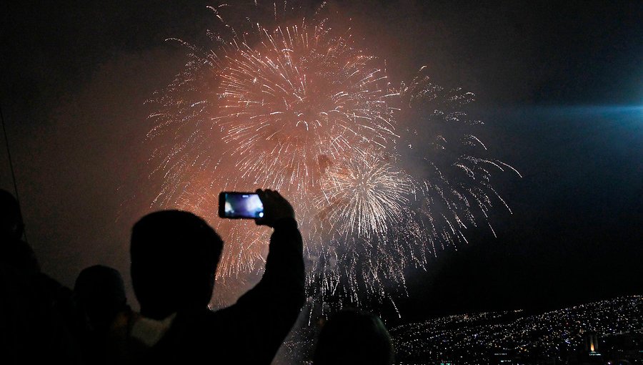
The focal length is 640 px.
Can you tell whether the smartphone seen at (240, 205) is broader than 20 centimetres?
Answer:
no
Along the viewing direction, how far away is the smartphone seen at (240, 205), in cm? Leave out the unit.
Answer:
180.4
